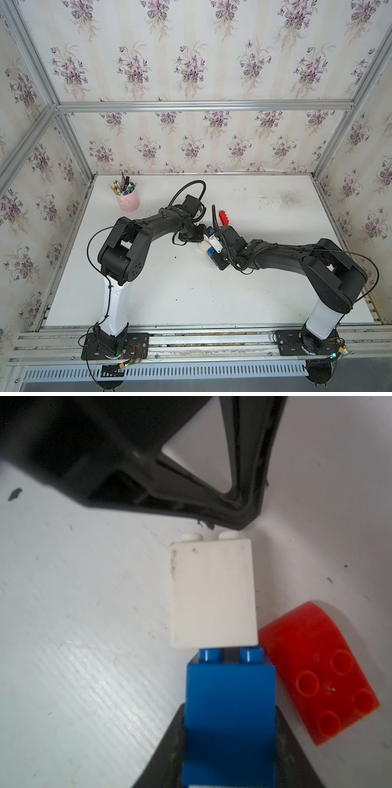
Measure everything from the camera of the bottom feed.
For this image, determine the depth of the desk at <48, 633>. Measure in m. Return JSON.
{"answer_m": 0.110}
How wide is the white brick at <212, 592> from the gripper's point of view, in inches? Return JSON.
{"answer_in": 1.4}
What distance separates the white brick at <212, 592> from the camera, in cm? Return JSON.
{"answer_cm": 8.9}
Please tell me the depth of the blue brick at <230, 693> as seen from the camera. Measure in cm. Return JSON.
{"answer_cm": 8.1}
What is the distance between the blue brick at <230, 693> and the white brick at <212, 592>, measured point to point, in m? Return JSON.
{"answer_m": 0.037}
